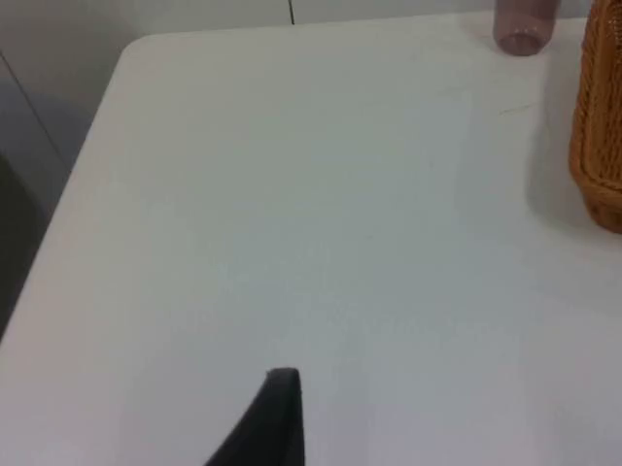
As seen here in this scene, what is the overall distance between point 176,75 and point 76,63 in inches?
7.59

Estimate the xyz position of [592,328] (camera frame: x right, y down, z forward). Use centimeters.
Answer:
(20.5, 6.3, 44.4)

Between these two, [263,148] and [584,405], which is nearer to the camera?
[584,405]

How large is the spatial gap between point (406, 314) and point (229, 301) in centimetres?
14.3

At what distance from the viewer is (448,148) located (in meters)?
0.588

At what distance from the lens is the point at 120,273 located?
51.8cm

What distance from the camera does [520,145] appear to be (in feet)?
1.908

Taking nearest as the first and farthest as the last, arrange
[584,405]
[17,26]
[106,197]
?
[584,405] → [106,197] → [17,26]

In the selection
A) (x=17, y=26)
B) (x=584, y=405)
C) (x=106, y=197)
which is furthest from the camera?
(x=17, y=26)

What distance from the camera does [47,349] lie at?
1.553ft

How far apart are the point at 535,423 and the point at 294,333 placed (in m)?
0.181

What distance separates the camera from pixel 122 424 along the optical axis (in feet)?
1.398

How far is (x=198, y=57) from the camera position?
73.4 cm

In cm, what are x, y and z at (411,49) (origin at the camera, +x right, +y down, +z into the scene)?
(11.4, -23.0, 70.7)

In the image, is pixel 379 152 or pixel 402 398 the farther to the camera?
pixel 379 152

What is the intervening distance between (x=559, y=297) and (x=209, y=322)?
0.898 ft

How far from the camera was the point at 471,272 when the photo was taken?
487 mm

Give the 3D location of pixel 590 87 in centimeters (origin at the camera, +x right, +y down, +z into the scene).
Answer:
(25.8, -14.6, 56.4)

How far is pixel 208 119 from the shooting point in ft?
2.137

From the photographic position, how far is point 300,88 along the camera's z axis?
67.5 cm

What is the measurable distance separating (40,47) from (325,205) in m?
0.500

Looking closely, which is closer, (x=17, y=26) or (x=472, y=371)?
(x=472, y=371)

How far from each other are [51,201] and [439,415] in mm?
843
